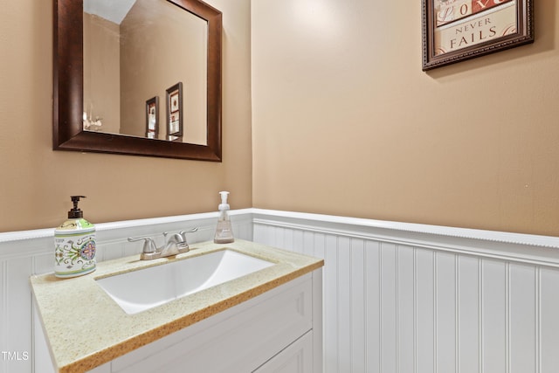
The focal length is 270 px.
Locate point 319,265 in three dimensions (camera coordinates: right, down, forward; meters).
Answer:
(0.12, 0.25, 0.85)

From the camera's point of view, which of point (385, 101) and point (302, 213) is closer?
point (385, 101)

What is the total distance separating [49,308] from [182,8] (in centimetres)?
112

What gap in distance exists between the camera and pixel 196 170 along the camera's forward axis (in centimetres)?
115

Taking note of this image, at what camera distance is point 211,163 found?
1209 mm

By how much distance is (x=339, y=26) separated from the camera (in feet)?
3.44

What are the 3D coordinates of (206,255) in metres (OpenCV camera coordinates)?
(-0.26, 0.25, 0.98)

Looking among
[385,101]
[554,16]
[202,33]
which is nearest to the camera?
[554,16]

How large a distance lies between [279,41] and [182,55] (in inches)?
17.3

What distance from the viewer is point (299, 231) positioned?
117cm

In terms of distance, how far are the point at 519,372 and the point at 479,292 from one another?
0.20 meters

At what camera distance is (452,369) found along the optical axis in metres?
0.80

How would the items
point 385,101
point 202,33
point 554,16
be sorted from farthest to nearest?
point 202,33 → point 385,101 → point 554,16

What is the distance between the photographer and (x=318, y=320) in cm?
83

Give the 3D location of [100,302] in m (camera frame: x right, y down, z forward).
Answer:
(-0.38, 0.25, 0.58)

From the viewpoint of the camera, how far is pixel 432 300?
84 centimetres

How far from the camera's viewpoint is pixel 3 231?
0.72 m

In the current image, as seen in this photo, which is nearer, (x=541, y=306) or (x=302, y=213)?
(x=541, y=306)

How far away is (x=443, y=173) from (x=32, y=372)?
1.30 m

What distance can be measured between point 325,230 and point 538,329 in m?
0.64

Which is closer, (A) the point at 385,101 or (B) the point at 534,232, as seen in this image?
(B) the point at 534,232

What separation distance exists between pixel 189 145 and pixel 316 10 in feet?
2.50

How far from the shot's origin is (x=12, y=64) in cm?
74
